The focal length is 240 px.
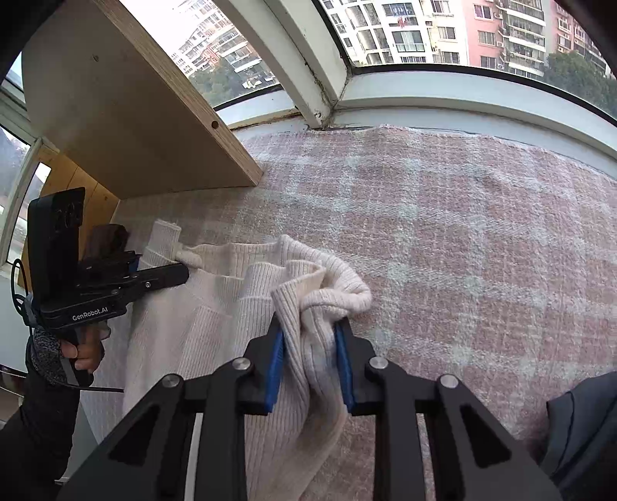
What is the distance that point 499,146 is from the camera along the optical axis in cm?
13.2

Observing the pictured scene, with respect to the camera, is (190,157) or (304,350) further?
(190,157)

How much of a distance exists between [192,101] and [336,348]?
0.196 m

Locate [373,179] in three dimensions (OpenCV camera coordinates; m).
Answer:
(0.050, -0.061, 0.174)

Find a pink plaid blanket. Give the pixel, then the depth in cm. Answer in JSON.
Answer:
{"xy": [462, 239], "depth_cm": 13.1}

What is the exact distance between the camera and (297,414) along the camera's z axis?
0.098m

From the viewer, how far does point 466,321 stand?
115 mm

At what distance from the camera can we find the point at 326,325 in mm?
106

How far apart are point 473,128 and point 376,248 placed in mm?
143

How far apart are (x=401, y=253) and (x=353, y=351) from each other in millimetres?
82

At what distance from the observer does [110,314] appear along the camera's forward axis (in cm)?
15.3

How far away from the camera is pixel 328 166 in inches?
7.84

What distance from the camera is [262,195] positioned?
222mm

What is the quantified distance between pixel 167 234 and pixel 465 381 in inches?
10.53

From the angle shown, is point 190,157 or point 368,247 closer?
point 368,247

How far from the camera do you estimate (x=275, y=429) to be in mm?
96

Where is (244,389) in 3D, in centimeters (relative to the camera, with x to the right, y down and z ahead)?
(-2.2, 4.5, 7.0)

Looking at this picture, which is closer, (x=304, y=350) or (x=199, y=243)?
(x=304, y=350)
